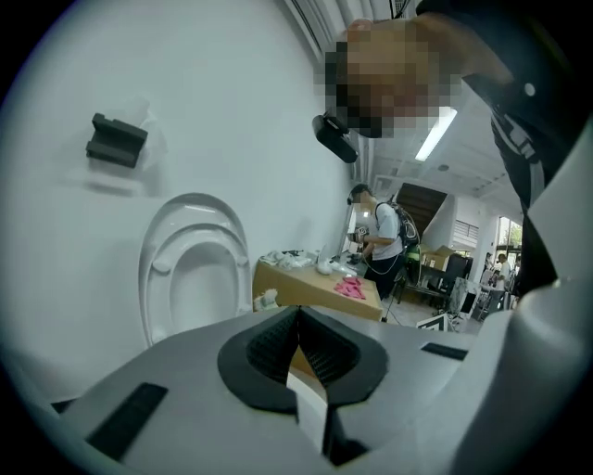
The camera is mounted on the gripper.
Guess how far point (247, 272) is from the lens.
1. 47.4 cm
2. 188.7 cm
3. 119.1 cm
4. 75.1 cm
1
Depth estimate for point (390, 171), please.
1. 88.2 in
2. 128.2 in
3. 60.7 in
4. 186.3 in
2
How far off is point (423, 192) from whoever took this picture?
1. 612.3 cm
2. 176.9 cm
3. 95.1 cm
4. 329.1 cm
4
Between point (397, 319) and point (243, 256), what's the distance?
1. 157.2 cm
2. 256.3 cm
2
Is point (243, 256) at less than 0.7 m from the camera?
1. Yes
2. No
1
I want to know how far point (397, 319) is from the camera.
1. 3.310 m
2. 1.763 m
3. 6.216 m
2
